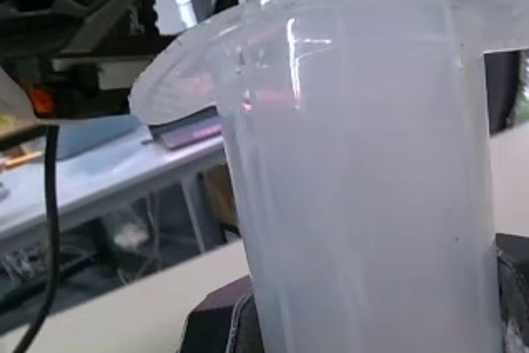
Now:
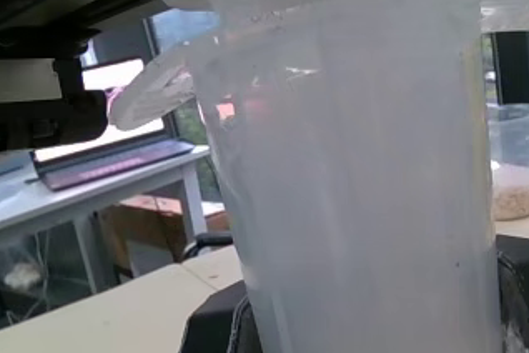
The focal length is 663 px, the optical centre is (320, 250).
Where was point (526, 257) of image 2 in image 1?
on the gripper
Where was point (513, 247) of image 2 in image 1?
on the gripper
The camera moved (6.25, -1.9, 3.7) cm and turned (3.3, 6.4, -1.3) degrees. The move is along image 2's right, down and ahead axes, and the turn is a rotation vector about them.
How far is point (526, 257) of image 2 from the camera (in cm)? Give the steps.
Same point in image 1: it moves with the camera, so can't triangulate
Depth by eye ≈ 8.2 cm
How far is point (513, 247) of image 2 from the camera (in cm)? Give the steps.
Same point in image 1: it moves with the camera, so can't triangulate
Depth by eye ≈ 8.5 cm
